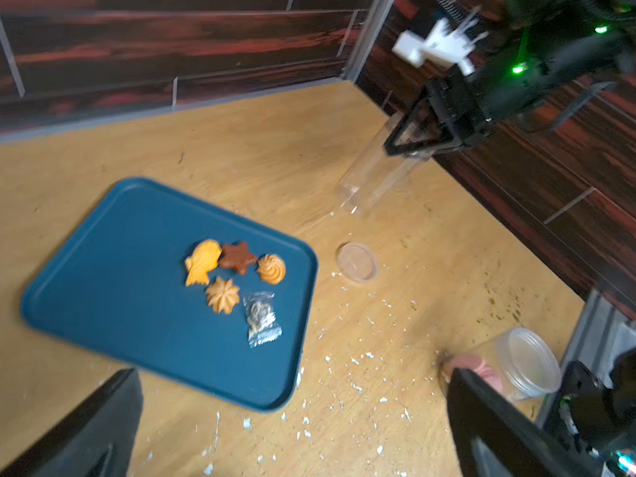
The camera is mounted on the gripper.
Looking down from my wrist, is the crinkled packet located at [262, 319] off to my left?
yes
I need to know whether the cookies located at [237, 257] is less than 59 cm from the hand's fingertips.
yes
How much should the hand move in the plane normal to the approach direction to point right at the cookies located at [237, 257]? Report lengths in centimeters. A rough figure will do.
7 cm left, 16 cm down
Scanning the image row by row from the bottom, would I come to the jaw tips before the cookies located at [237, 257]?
yes
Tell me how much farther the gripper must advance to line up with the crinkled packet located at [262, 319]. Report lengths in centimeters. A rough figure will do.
approximately 23 cm
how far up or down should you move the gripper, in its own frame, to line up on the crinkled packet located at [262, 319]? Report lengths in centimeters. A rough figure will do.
21 cm down
